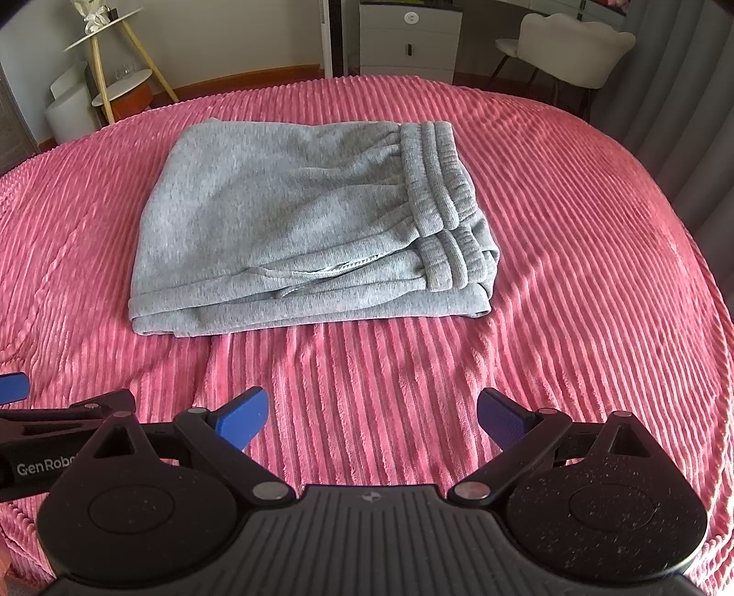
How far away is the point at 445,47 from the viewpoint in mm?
1095

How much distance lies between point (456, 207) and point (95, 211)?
416 mm

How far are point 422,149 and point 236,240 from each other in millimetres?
161

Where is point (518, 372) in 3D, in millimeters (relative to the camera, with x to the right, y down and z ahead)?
(107, 43, 242)

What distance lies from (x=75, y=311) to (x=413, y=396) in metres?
0.319

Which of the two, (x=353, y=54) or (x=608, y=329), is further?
(x=353, y=54)

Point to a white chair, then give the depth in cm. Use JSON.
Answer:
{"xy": [573, 51], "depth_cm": 86.7}

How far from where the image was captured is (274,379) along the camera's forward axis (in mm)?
226

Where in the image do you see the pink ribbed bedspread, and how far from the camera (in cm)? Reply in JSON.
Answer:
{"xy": [573, 256], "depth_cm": 29.6}

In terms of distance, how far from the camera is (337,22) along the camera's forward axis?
3.666 feet

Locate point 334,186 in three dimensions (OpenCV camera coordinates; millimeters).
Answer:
(-33, -104, 266)

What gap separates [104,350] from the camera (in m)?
0.227

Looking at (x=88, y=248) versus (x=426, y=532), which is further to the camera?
(x=88, y=248)

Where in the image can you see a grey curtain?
(678,82)

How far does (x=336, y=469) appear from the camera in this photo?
200 mm

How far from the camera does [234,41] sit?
131.1 centimetres

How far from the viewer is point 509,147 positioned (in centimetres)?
38.7

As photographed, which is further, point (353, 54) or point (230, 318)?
point (353, 54)

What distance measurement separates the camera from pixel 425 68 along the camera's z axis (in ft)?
3.887

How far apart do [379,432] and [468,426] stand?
5.8 centimetres
